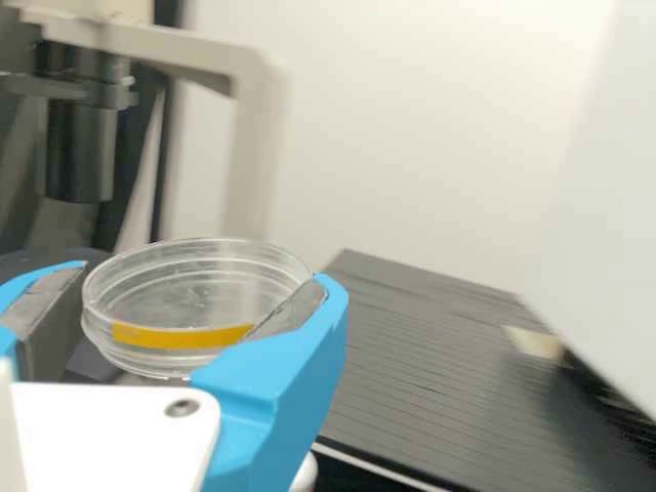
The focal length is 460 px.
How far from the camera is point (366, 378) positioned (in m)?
0.430

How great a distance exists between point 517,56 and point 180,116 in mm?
721

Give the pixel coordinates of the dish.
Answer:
(200, 292)

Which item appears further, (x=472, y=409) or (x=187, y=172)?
(x=187, y=172)

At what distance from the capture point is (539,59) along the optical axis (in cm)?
89.1

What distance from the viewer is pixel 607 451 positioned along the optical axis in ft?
1.303

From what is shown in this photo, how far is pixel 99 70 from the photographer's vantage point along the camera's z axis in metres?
0.348

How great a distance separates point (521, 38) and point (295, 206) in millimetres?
560

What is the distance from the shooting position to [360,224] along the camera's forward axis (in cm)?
101.6

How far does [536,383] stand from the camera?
498 millimetres

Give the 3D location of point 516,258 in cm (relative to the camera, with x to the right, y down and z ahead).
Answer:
(39.1, 2.8, 96.4)

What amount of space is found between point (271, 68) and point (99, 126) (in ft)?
0.529

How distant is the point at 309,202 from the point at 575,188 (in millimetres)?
608

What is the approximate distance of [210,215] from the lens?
1085 millimetres

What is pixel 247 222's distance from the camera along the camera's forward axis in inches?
12.24

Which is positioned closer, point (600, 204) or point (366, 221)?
point (600, 204)

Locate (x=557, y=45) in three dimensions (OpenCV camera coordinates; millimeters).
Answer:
(435, -379, 881)
